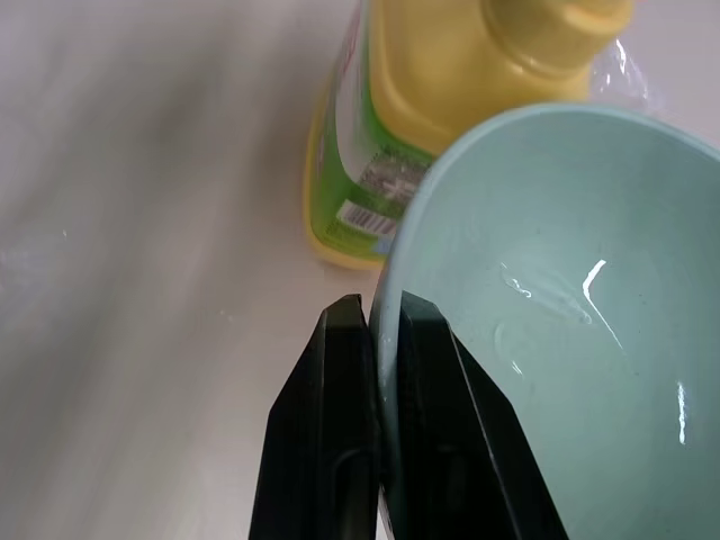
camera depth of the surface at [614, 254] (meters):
0.139
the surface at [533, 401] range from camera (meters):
0.131
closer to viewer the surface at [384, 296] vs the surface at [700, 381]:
surface at [384, 296]
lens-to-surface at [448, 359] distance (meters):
0.068
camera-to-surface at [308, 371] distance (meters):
0.067
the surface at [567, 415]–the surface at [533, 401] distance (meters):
0.012
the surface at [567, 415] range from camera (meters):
0.132
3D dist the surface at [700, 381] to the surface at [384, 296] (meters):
0.124
